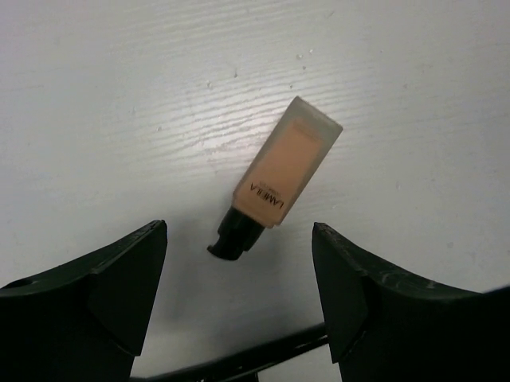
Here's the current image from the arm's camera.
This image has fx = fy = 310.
Compute the distance along the gripper's forward axis from the finger tips to the tan bottle at (x=300, y=141).
Answer:
About 1.8 inches, forward only.
Compute the distance along the gripper's forward axis from the finger tips to the dark cap at (x=240, y=231).
Answer:
About 0.5 inches, forward only.
Verify: TCP axis passes within 0.4 inches of the dark cap at (x=240, y=231). Write 1 for yes and 0 for no.
Answer:
0
Is the tan bottle at (x=300, y=141) leftward or rightward of the gripper?
Answer:
Looks like right.
